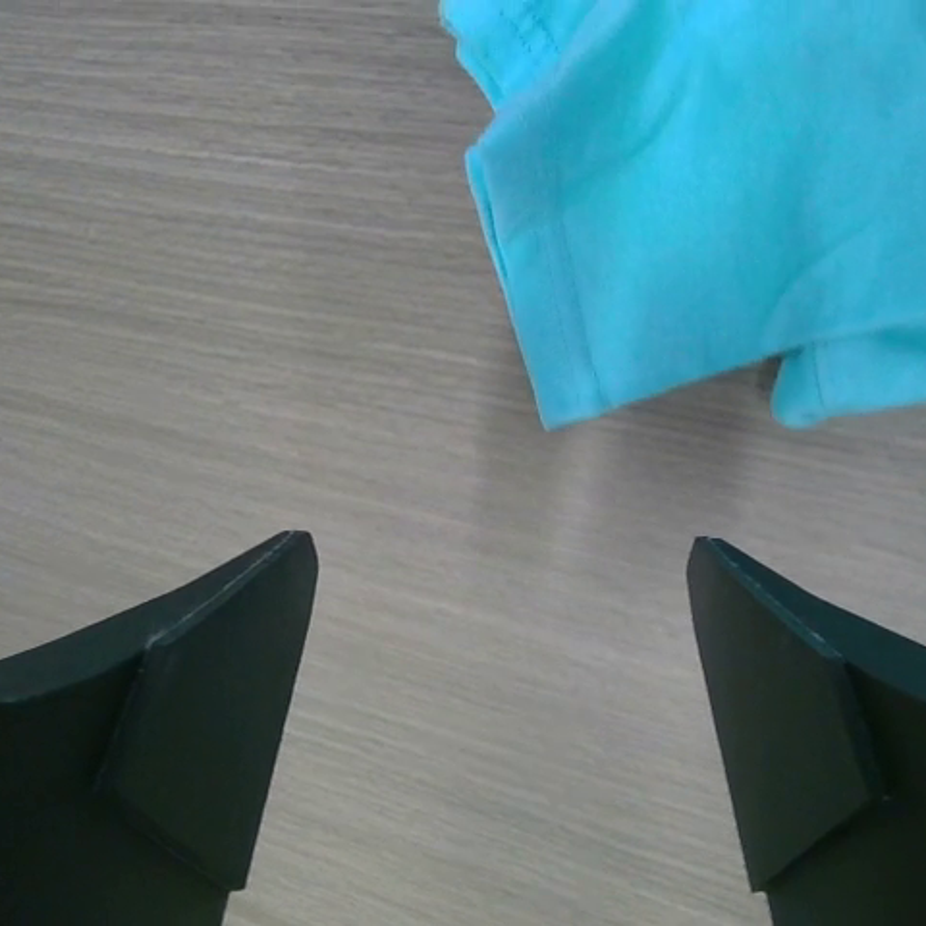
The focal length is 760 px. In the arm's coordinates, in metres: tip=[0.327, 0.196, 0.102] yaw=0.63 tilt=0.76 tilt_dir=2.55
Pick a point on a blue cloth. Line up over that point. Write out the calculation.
Blue cloth: pixel (861, 191)
Spot straight below the gripper: (588, 475)
Error right in the image ≈ 0.068 m
Error up in the image ≈ 0.075 m
Image right, in the arm's axes = (cos(yaw), sin(yaw)) = (cos(0.63), sin(0.63)) = (0.808, 0.589)
Image up, in the arm's axes = (-sin(yaw), cos(yaw)) = (-0.589, 0.808)
Move = error right × image right + error up × image up = 0.068 × (0.808, 0.589) + 0.075 × (-0.589, 0.808) = (0.011, 0.101) m
New position = tip + move = (0.327, 0.196) + (0.011, 0.101) = (0.338, 0.297) m
Length of the move = √(0.011² + 0.101²) = 0.102 m
Lined up before the move (within 0.02 m)? 0.102 ≥ 0.02, so no
